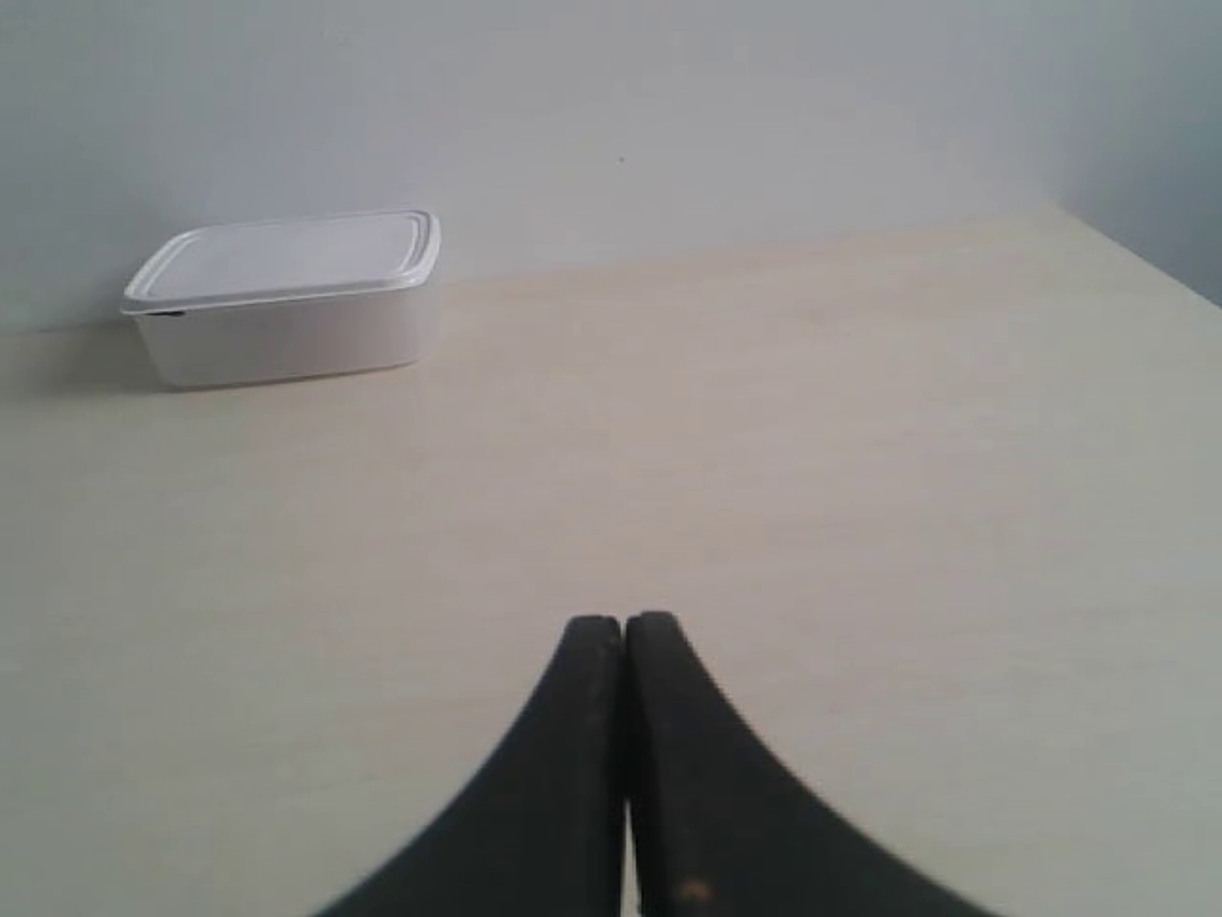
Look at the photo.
The camera is separated from the white container located at (x=285, y=297) by 56 cm.
Along its longest axis, the white container located at (x=285, y=297) measures 18 cm.
